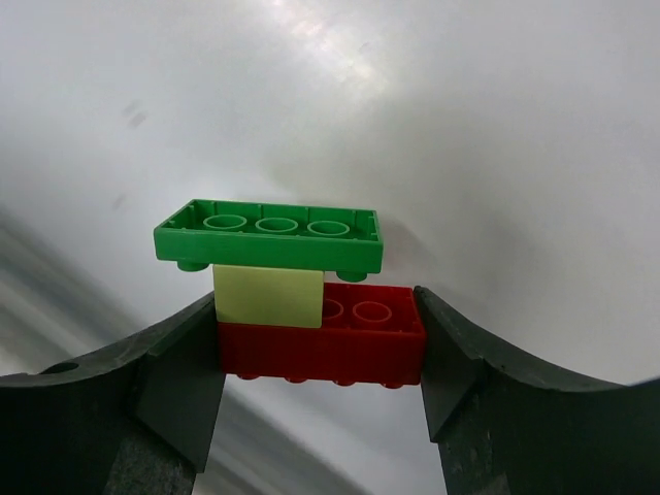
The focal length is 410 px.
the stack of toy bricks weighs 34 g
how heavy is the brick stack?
34 g
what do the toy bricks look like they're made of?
hard, shiny plastic
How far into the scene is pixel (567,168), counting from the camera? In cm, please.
15.6 centimeters
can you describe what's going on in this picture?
a black two-fingered gripper is holding a small stack of toy building bricks. the stack has a red brick, a pale yellow one and a green one, with hollow undersides showing on the red and green ones. behind it is a smooth, shiny grey surface with a blurry band of stripes at the lower left.
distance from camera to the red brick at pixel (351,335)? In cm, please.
12.0 centimeters
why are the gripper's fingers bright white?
they aren't, they're black
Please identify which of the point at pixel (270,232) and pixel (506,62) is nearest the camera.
the point at pixel (270,232)
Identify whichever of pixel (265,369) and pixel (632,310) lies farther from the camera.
pixel (632,310)
